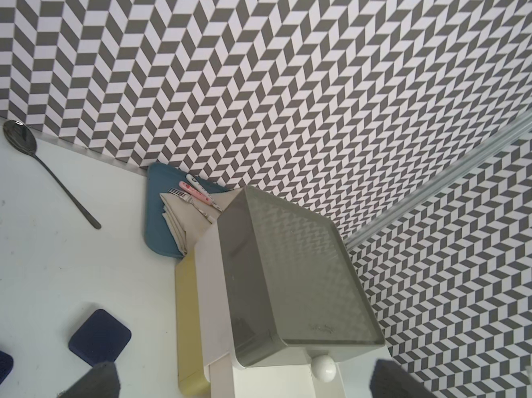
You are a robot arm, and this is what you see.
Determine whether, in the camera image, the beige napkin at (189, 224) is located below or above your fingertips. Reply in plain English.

In the camera image, the beige napkin at (189, 224) is above the fingertips.

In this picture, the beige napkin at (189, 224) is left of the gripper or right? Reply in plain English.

Measured against the claw, the beige napkin at (189, 224) lies left.

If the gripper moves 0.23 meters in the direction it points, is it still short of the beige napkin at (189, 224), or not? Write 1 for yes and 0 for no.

1

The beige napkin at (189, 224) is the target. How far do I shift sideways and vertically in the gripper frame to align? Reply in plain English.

The sideways and vertical offset from the gripper's axis to the beige napkin at (189, 224) is 0.079 meters left and 0.160 meters down.

